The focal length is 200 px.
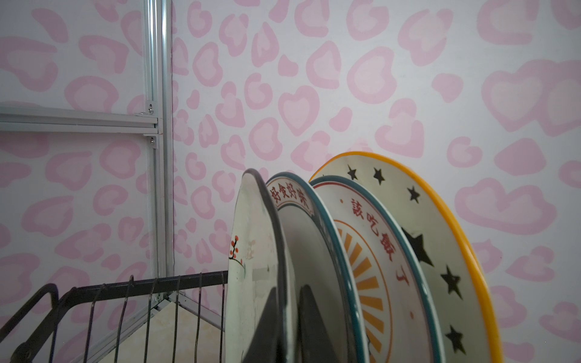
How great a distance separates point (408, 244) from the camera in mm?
111

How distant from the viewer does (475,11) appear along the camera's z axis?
25.0cm

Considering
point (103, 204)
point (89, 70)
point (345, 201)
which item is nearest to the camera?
point (345, 201)

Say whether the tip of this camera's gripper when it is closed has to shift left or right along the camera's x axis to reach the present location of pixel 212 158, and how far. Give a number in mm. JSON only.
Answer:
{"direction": "left", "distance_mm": 158}

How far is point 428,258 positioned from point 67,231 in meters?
0.52

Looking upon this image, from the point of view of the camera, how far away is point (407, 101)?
11.40 inches

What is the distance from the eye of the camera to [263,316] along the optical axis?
74mm

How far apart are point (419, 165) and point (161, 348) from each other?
55.6 centimetres

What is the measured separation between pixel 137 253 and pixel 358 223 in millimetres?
520

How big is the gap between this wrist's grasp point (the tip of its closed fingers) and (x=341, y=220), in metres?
0.11

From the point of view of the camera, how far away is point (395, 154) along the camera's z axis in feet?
1.00

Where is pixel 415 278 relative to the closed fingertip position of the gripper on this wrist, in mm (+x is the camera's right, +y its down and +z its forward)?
(67, -4, 11)

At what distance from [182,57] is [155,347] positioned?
53.8cm

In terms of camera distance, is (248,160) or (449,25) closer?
(449,25)

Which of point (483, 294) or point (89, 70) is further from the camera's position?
point (89, 70)

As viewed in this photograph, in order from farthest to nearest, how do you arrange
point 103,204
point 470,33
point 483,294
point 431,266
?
1. point 103,204
2. point 470,33
3. point 431,266
4. point 483,294

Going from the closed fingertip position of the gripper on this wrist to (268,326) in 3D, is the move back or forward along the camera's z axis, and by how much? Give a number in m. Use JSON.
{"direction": "back", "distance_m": 0.025}

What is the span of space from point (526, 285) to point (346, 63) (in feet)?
1.24

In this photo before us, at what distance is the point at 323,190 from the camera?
19.7 cm

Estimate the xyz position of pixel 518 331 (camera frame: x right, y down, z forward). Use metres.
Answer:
(0.320, 0.193, 0.280)

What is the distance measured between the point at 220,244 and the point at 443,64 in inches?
19.43

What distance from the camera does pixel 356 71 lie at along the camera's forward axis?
307 mm

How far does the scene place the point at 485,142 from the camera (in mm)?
265

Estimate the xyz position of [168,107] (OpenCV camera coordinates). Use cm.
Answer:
(-25.3, -14.9, 42.7)

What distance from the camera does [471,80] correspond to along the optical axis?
261 millimetres

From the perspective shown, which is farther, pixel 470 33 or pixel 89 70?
pixel 89 70

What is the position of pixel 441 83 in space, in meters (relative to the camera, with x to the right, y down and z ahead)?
(0.205, -0.125, 0.273)
